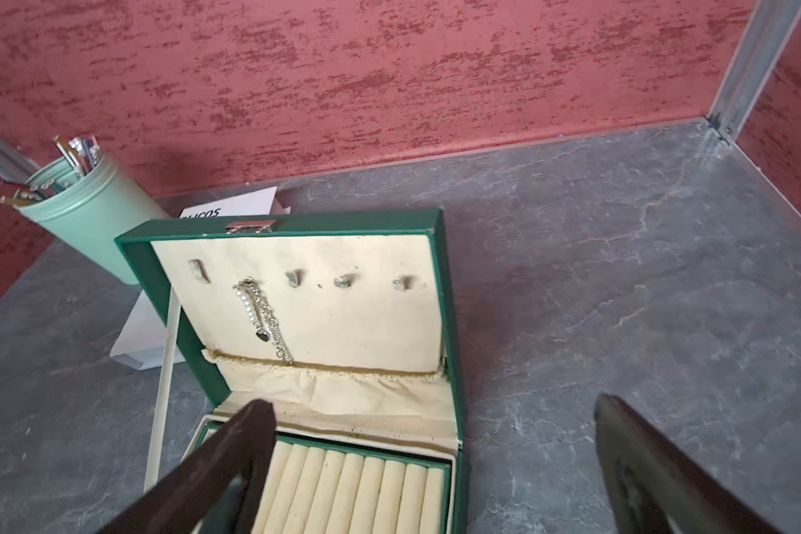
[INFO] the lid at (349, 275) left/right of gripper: Left.
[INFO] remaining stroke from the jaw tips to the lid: 125 mm.
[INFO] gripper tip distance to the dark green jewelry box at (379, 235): 110 mm.
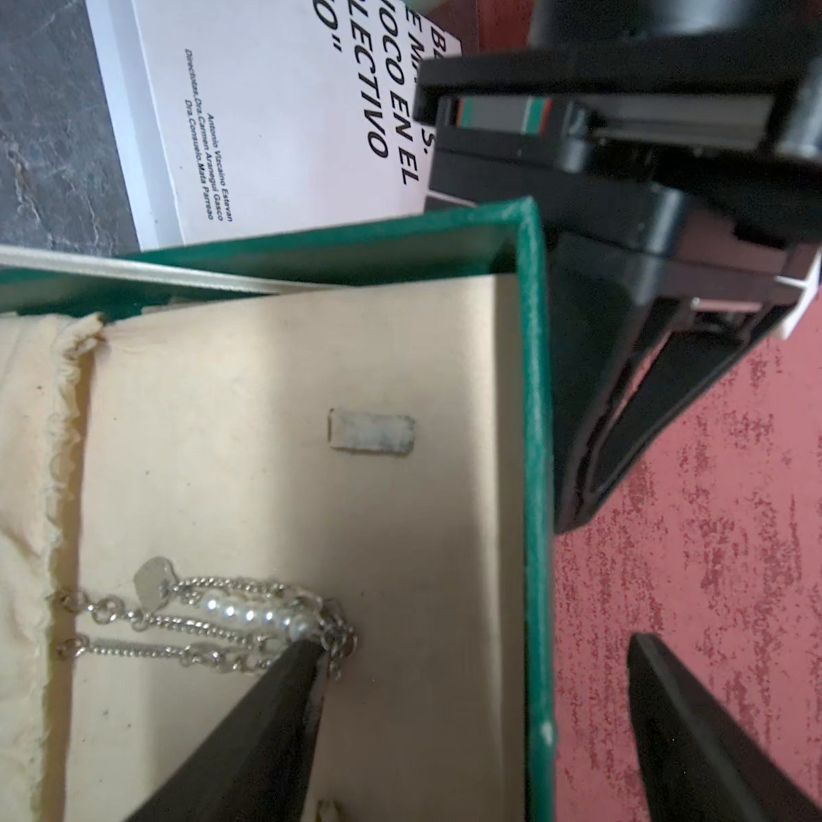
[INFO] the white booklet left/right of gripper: Left.
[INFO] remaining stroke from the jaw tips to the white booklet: 182 mm.
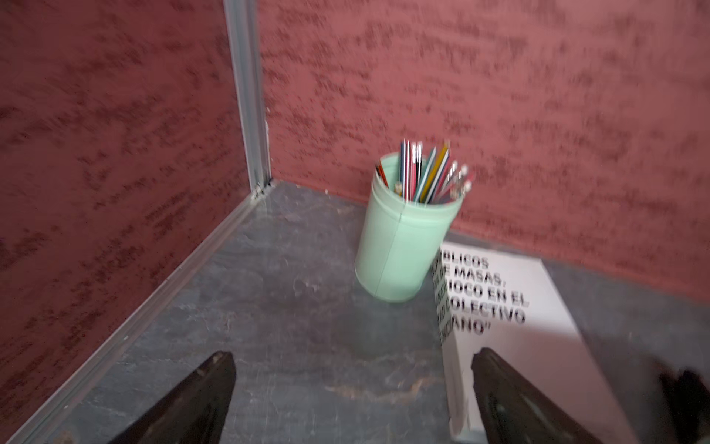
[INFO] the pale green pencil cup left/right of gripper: Right.
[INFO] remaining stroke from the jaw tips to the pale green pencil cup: 170 mm.
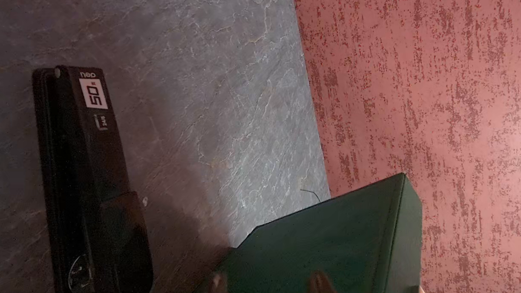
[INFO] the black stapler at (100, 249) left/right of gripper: Left.
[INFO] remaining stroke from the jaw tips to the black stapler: 58 mm.
